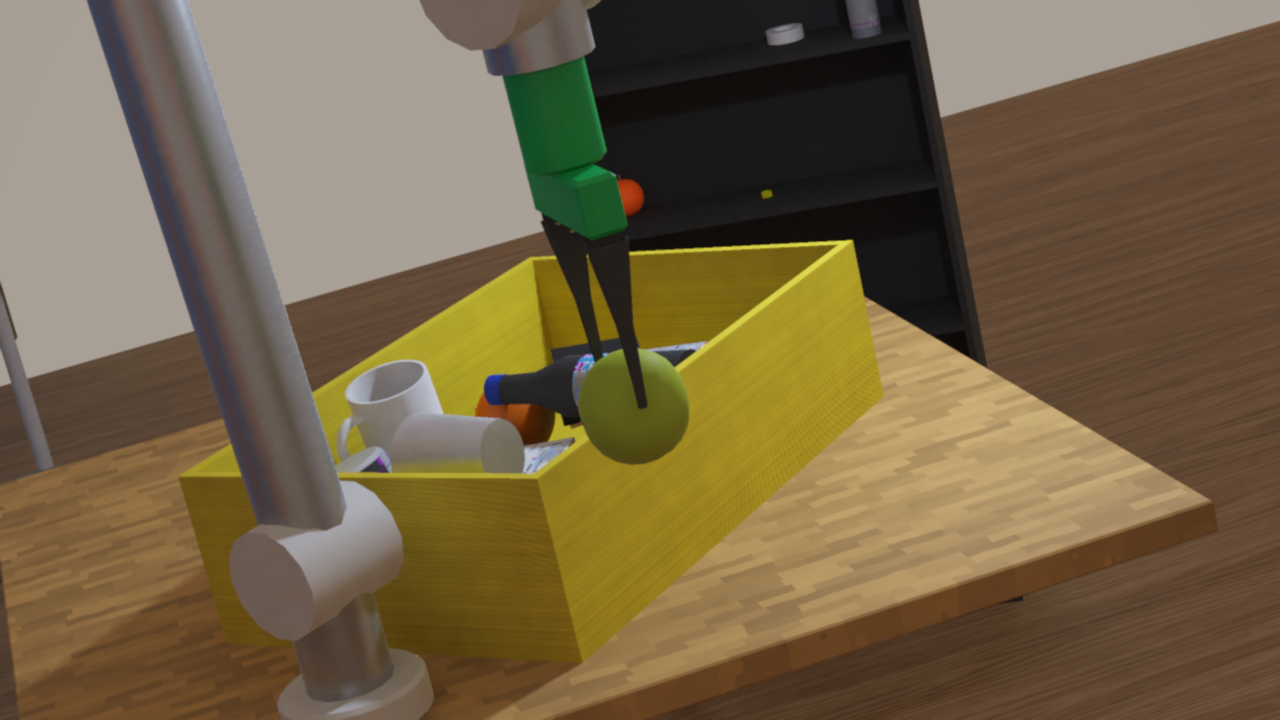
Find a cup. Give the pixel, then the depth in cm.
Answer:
(456, 445), 222.8 cm

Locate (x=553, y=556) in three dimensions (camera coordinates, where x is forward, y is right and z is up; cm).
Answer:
(211.1, -7.2, -16.4)

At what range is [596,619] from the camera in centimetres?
215.8

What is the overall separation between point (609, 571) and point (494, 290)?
1.971 ft

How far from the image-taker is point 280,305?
6.637 ft

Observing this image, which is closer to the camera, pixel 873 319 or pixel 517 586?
pixel 517 586

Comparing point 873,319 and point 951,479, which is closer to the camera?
point 951,479

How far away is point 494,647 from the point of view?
218.4cm

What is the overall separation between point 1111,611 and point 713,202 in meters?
0.915

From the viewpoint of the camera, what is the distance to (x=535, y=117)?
5.604ft

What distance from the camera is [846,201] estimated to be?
3970 mm

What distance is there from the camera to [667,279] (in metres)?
2.682

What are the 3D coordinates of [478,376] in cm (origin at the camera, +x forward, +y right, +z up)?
(267.7, -17.1, -1.7)

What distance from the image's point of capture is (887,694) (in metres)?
3.932

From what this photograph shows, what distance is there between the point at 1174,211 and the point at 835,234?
211.5cm

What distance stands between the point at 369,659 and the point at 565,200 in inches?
21.23

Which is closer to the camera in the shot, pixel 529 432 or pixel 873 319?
pixel 529 432

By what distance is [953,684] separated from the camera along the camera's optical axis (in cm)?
391.5
